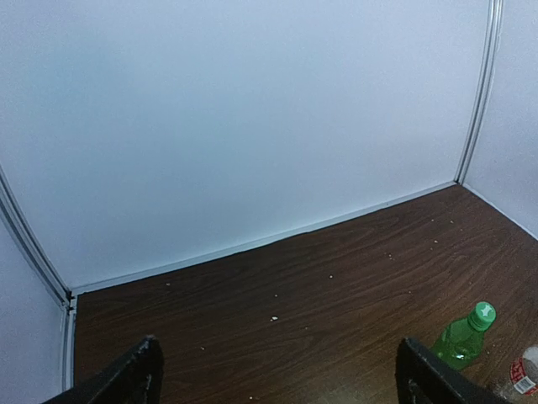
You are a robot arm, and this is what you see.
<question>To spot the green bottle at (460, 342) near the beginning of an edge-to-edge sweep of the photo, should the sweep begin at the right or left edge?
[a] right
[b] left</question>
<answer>[a]</answer>
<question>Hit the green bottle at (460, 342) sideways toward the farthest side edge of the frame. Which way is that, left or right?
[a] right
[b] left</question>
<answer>[b]</answer>
